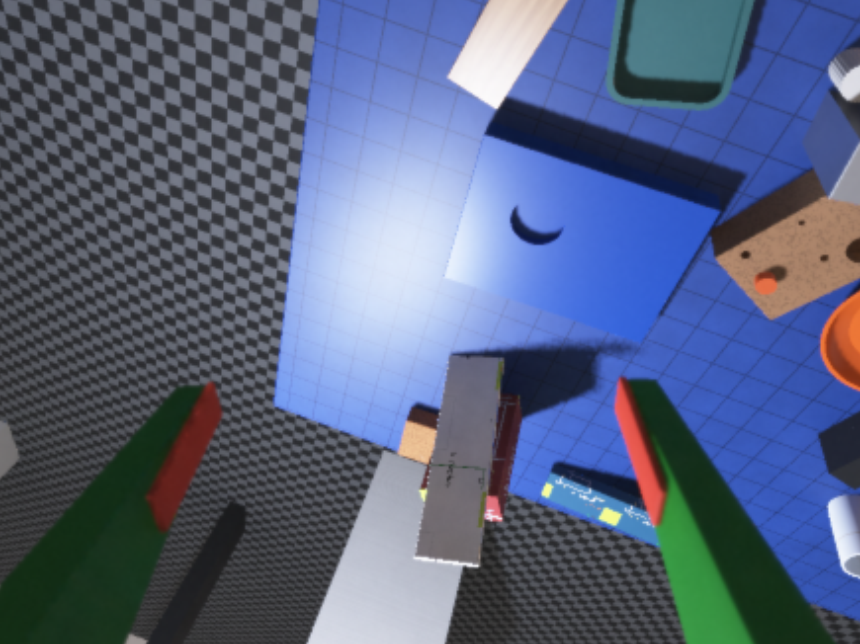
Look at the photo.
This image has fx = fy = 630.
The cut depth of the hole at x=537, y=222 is 0.4 in.
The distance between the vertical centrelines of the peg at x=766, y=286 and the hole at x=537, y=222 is 6.8 in.
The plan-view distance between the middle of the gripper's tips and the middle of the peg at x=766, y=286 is 9.3 in.
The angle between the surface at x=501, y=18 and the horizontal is 9°.
